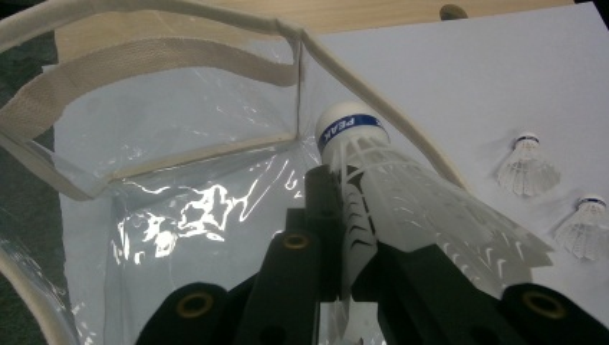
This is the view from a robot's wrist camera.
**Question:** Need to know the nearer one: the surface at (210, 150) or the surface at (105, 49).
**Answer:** surface at (105, 49)

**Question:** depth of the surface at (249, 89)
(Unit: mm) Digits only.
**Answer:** 360

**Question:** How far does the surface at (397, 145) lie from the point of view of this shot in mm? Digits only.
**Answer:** 386

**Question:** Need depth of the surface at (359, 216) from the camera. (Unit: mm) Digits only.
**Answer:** 86

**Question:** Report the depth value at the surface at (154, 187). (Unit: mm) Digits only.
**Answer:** 321

